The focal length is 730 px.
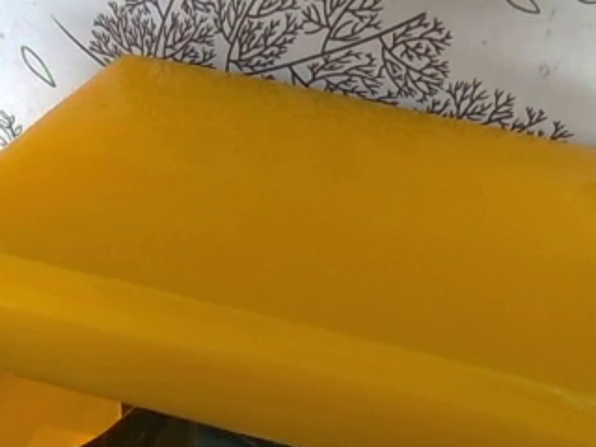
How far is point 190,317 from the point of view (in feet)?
0.202

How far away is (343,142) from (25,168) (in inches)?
1.81

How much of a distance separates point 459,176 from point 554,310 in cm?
3.0

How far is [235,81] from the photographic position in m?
0.128

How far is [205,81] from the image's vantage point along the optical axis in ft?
0.414

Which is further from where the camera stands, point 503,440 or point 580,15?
point 580,15

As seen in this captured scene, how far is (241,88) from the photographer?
0.412 feet

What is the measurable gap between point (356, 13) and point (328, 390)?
7.8 cm

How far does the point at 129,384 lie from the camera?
2.48 inches

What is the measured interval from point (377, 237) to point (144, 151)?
0.034 metres

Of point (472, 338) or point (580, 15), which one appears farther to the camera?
point (580, 15)

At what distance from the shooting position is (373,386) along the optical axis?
6.0cm

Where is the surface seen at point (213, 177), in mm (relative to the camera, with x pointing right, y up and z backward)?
(-11, 6, -97)

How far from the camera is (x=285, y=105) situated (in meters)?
0.122

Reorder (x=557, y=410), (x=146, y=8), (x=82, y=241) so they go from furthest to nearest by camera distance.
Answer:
(x=146, y=8) → (x=82, y=241) → (x=557, y=410)

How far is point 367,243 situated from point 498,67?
0.158 feet

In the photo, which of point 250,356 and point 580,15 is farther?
point 580,15

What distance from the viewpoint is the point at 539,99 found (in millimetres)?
122

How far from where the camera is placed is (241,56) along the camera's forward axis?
0.430ft

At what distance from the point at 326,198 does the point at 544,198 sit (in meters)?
0.033

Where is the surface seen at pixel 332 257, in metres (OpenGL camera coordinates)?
(0.004, -0.004, -0.085)

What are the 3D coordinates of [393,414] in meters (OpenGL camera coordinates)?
(0.008, -0.016, -0.061)

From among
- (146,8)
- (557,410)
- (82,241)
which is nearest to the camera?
(557,410)
